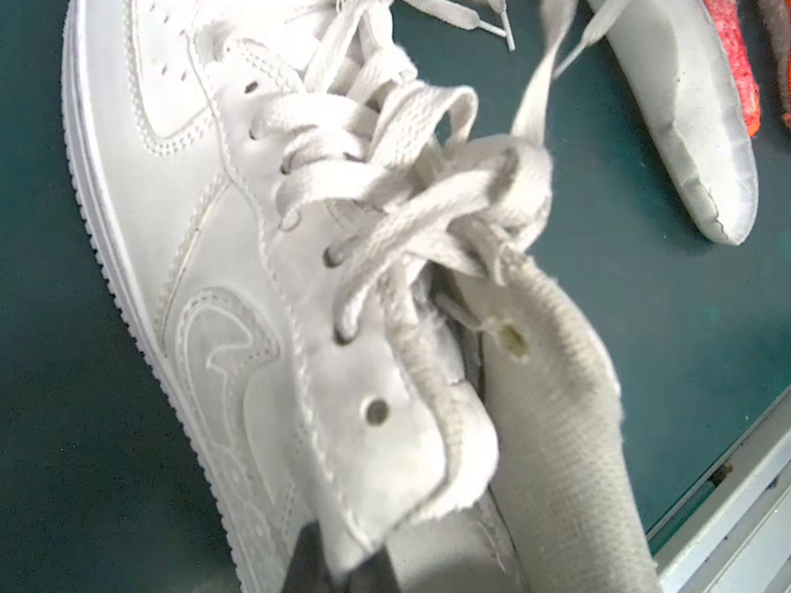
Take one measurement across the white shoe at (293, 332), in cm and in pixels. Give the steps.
Real size: about 8.9 cm
Endpoints: (155, 372), (535, 264)
Apparent size = sqrt((535 - 155)^2 + (372 - 264)^2) = 395 px
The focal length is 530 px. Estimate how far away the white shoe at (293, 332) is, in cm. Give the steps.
Depth = focal length * real size / apparent size = 530 * 8.9 / 395 = 11.9 cm
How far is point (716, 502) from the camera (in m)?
0.239
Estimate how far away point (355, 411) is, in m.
0.088
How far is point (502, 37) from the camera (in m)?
0.254
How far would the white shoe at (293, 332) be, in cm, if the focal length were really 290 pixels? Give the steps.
Depth = focal length * real size / apparent size = 290 * 8.9 / 395 = 6.5 cm
